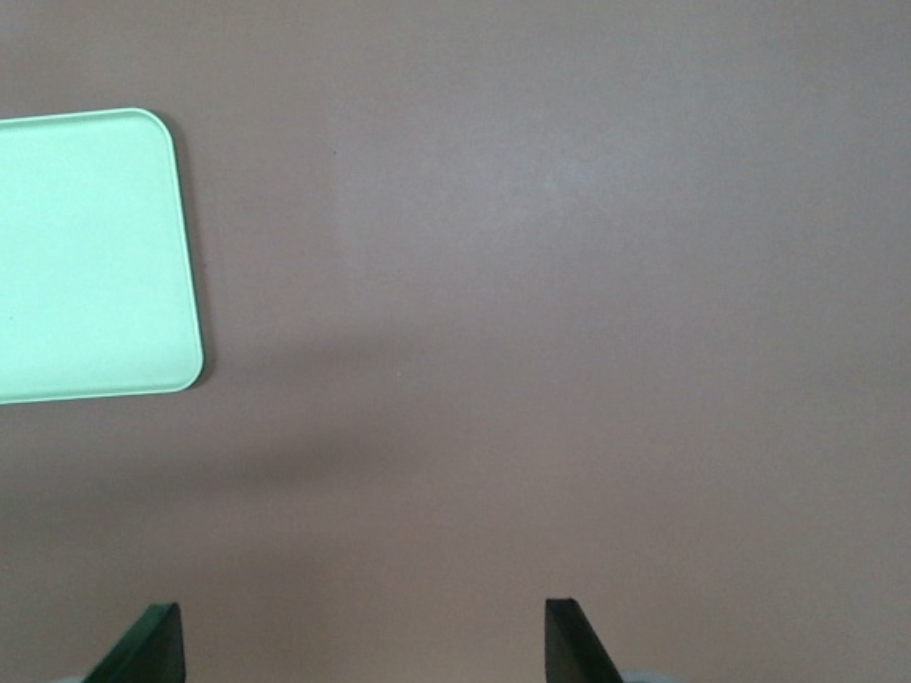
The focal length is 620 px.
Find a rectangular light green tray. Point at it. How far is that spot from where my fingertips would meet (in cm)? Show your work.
Where the fingertips would meet: at (364, 608), depth ≈ 16.4 cm
Rectangular light green tray: at (42, 279), depth ≈ 59.7 cm
Forward = object depth - fingertip depth = 59.7 - 16.4 = 43.3 cm
Right of the fingertips ≈ -34.4 cm
Down from the fingertips ≈ -16.3 cm
Straight-line distance = √(forward² + right² + down²) = √(43.3² + (-34.4)² + (-16.3)²) = 57.7 cm
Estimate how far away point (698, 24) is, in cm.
53.0
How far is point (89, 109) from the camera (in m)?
0.565
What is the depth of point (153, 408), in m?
0.624
